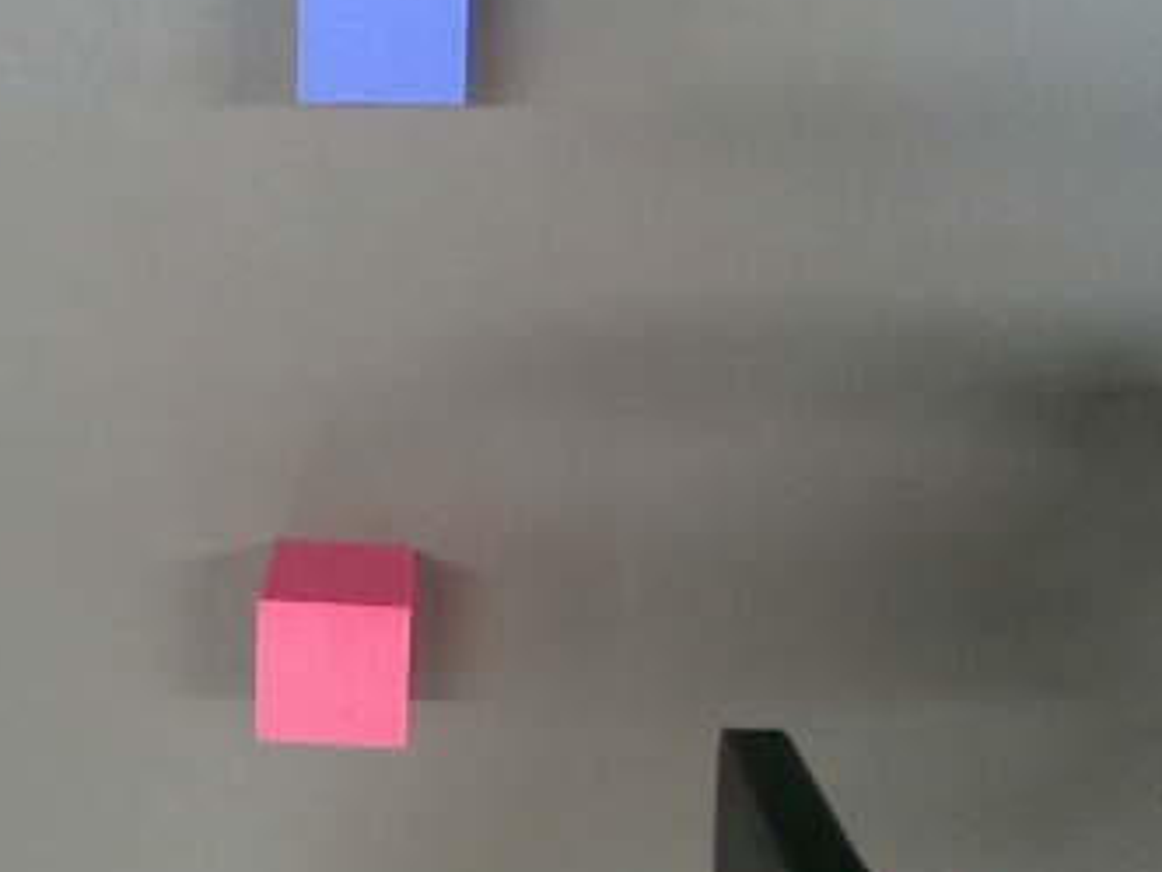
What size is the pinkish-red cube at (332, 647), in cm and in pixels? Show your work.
True size ≈ 8.1 cm
Edges: (327, 744), (338, 545)
Size in pixels = √((338 − 327)² + (744 − 545)²) = 199 px
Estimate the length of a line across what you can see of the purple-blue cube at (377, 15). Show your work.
True size ≈ 6.0 cm
Edges: (299, 15), (467, 15)
Size in pixels = 467 − 299 = 168 px
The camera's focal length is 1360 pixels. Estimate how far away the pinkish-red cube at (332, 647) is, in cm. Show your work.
Depth = focal length × true size / size in pixels = 1360 × 8.1 / 199 = 55.4 cm
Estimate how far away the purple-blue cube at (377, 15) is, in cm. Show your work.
Depth = focal length × true size / size in pixels = 1360 × 6.0 / 168 = 48.6 cm
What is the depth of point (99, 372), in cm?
57.4
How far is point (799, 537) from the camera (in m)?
0.582
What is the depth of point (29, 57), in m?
0.544
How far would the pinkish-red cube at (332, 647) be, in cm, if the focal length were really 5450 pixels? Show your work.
Depth = focal length × true size / size in pixels = 5450 × 8.1 / 199 = 221.8 cm
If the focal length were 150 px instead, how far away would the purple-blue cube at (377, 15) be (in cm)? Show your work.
Depth = focal length × true size / size in pixels = 150 × 6.0 / 168 = 5.4 cm
